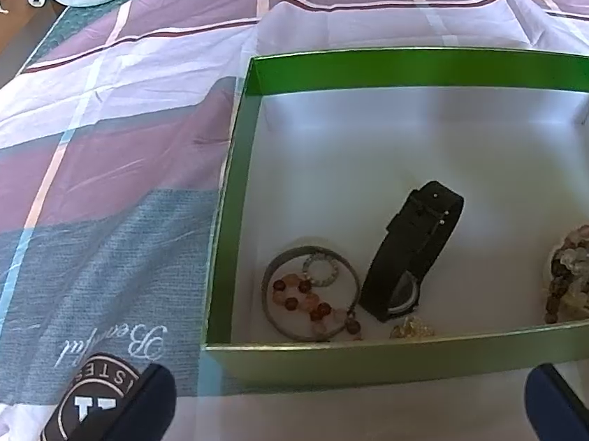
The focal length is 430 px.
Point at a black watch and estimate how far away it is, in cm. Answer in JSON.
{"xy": [420, 231], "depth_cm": 20.9}
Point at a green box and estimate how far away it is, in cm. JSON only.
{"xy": [497, 76], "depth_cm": 28.5}
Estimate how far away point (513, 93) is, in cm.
29.8
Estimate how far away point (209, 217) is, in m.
0.290
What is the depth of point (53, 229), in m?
0.294
